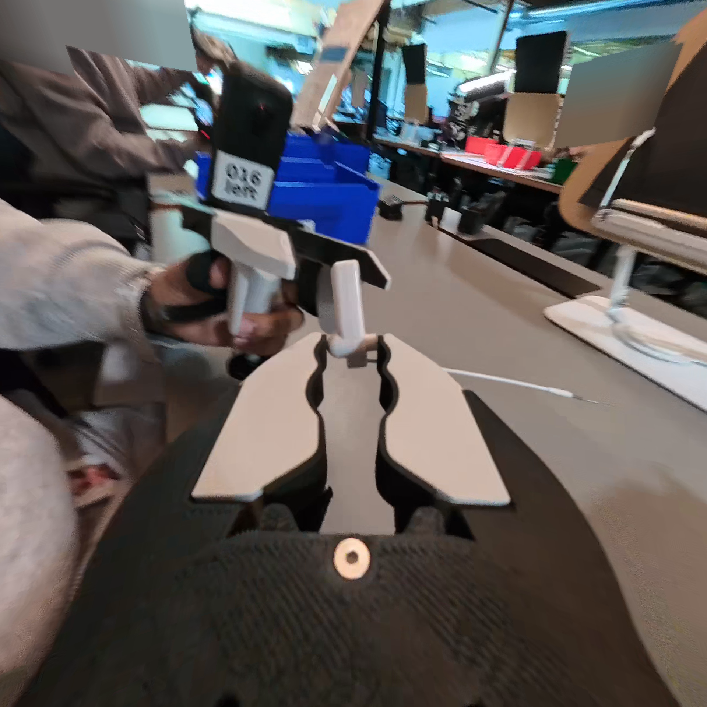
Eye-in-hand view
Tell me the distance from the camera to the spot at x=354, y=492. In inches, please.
Roughly 8.2 in.

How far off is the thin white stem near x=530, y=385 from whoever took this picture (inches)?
Roughly 12.2 in.

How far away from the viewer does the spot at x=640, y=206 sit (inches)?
Roughly 12.3 in.

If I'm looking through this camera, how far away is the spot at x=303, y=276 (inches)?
Roughly 8.3 in.

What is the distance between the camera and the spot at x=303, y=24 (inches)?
Roughly 183.4 in.

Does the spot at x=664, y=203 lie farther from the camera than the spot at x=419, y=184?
No.

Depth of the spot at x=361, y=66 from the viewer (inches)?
Roughly 191.9 in.

